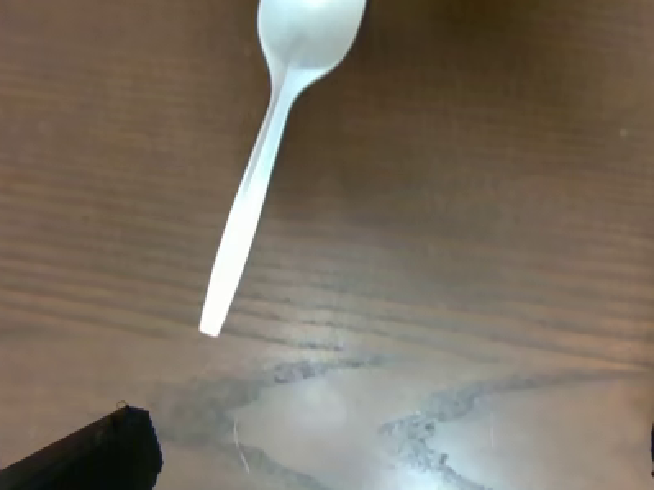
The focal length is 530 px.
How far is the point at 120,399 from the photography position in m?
0.233

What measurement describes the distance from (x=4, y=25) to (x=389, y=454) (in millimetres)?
228

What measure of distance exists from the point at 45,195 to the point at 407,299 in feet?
0.490

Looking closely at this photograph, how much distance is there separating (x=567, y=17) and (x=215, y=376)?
0.663 feet

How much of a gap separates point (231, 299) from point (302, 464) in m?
0.077

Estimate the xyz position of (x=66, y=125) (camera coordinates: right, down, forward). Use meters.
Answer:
(-0.100, -0.046, 0.221)

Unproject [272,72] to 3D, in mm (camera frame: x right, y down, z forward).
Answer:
(-20, -65, 207)

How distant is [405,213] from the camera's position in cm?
21.2

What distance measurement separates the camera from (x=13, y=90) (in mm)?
222

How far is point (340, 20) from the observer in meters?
0.202

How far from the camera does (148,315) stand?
0.228 metres

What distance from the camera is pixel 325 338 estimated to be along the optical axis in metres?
0.222

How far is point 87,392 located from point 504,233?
184 millimetres

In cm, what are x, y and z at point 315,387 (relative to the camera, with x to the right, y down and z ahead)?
(-0.4, 6.0, 22.4)

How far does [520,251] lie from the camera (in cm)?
20.9

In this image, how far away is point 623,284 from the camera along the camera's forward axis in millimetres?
206

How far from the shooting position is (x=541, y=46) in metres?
0.199

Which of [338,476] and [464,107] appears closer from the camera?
[464,107]

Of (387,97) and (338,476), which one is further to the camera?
(338,476)
